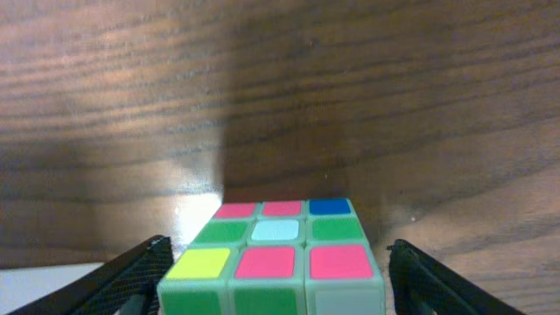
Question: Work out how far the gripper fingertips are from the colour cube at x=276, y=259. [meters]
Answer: 0.021 m

